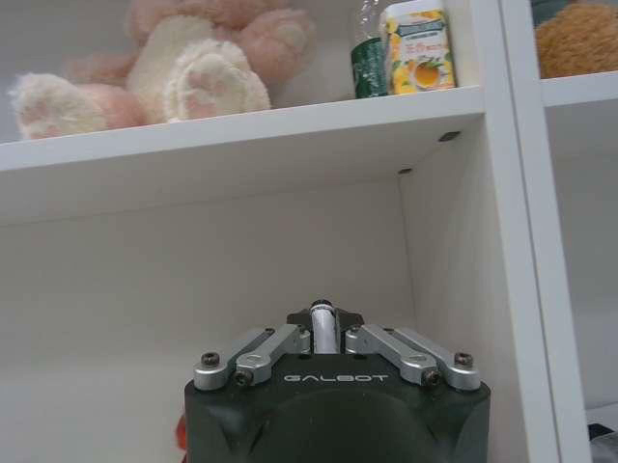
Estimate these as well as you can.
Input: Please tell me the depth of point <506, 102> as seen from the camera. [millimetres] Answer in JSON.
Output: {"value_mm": 237}
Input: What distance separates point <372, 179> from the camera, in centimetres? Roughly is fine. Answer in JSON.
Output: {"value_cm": 46}
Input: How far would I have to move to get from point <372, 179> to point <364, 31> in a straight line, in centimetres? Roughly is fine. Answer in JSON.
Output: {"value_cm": 17}
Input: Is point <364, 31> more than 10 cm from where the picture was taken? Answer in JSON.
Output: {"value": true}
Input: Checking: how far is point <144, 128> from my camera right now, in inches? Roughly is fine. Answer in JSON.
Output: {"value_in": 9}
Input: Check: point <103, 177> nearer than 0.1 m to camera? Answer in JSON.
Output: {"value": false}
